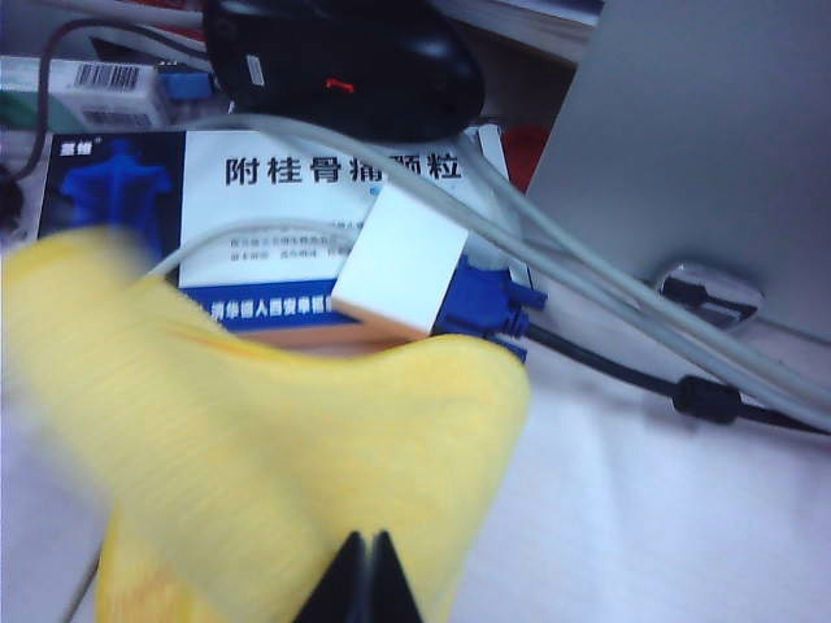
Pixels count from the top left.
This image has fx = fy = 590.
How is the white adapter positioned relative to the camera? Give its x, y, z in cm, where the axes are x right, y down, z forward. [-1.0, -1.8, 22.2]
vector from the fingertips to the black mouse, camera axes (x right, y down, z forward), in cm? [-2.4, -13.2, 13.5]
